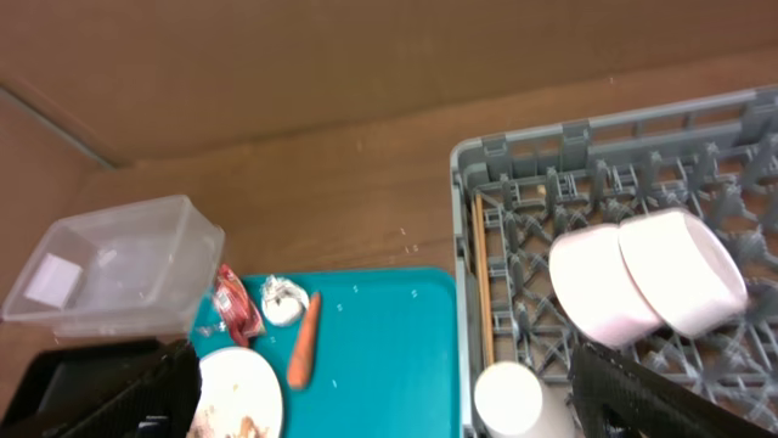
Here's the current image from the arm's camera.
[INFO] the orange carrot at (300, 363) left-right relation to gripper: left
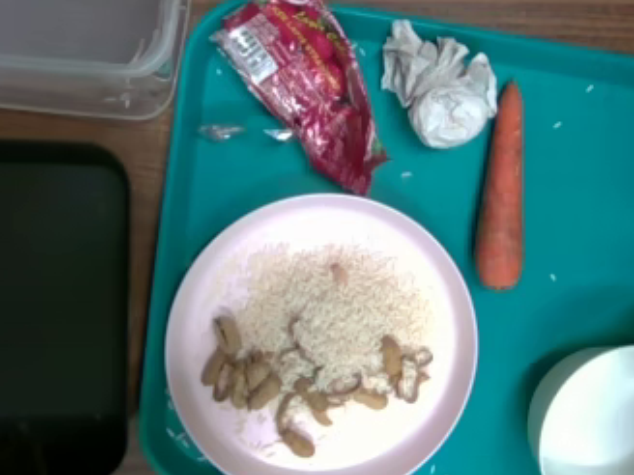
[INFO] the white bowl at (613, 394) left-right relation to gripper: right
